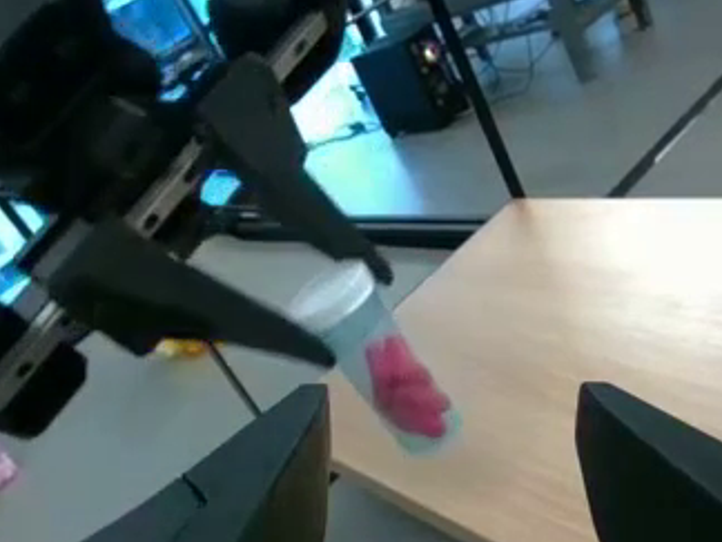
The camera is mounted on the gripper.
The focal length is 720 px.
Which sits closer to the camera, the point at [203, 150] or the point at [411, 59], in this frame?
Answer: the point at [203, 150]
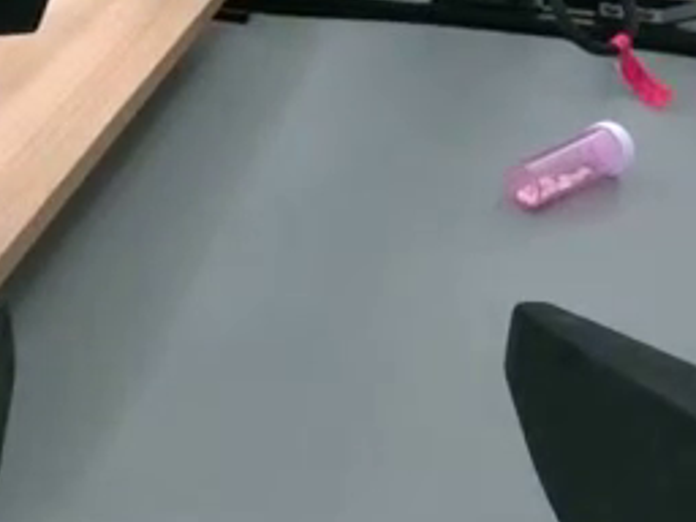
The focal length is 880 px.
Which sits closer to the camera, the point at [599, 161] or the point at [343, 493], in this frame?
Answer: the point at [343, 493]
